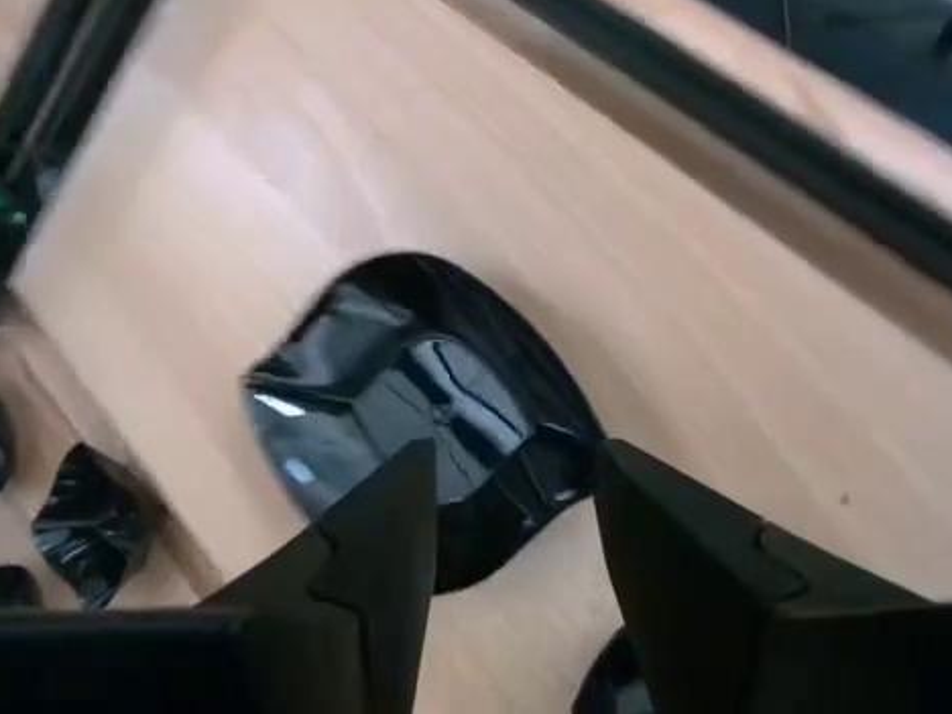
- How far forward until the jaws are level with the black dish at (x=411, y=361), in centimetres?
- 6.2 centimetres
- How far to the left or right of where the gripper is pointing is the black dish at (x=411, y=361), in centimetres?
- Left: 2.4 centimetres
